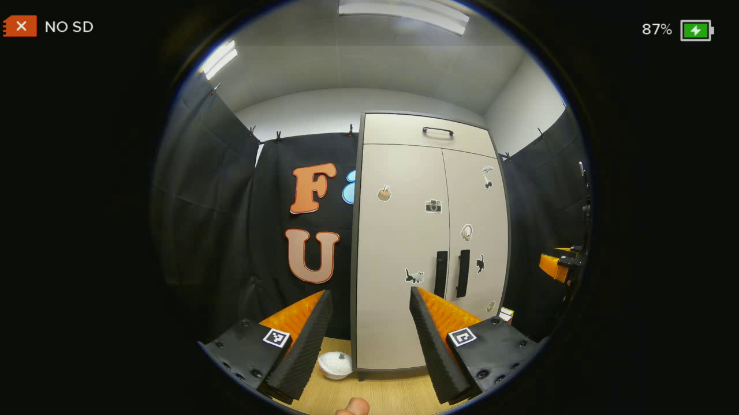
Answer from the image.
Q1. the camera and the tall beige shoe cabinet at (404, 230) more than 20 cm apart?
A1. Yes.

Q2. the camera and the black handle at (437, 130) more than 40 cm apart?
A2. Yes.

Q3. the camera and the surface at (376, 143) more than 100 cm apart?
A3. No.

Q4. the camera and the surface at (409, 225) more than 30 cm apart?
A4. Yes.

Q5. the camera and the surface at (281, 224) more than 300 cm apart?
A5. No.

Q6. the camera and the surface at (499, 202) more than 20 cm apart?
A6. Yes.

